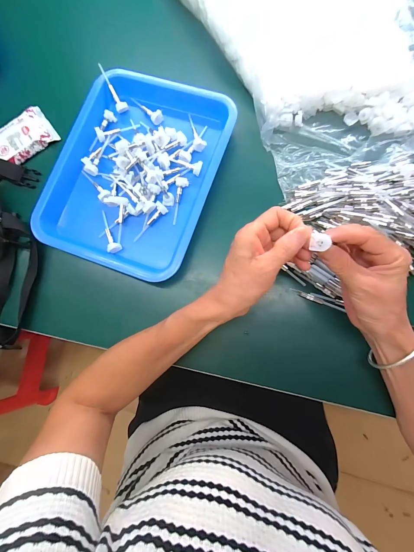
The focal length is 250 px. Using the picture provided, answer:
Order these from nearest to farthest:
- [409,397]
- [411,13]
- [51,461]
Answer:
[51,461], [409,397], [411,13]

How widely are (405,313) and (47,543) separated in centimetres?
34.1

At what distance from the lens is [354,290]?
239mm

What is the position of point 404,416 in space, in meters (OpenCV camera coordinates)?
(0.218, 0.155, 0.273)

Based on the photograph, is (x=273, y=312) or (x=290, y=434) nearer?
(x=273, y=312)

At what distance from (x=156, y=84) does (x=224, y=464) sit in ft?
1.69

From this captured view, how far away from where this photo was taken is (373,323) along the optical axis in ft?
0.79

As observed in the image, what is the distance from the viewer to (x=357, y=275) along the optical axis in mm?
238

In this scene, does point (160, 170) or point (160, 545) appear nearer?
point (160, 545)

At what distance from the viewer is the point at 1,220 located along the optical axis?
0.35m

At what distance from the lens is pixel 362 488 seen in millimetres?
955

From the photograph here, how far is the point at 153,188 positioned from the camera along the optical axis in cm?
35.4

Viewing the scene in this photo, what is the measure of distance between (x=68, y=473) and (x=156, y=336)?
0.13m

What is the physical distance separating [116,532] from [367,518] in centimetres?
121.2

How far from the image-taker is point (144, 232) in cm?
35.6

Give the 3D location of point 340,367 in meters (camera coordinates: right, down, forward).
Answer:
(0.165, 0.113, 0.305)

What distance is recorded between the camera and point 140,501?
22.6cm

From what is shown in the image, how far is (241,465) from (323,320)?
19.4 cm

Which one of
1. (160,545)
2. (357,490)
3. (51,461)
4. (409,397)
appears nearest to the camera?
(160,545)

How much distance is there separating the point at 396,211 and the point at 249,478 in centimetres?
35.8

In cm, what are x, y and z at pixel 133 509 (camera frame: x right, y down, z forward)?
(-6.6, 20.8, 22.0)

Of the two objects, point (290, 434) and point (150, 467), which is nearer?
point (150, 467)

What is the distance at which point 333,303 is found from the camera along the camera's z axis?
31.6 centimetres
